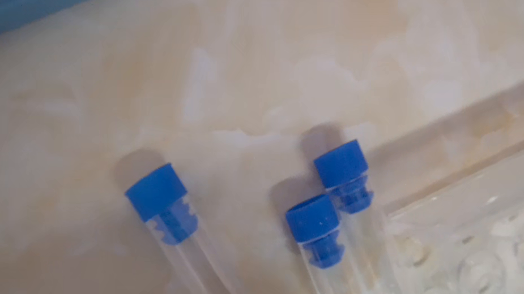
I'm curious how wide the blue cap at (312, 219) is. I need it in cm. 1.4cm.
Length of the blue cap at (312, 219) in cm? 2.1cm.
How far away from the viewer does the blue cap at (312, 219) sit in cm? 12.1cm.
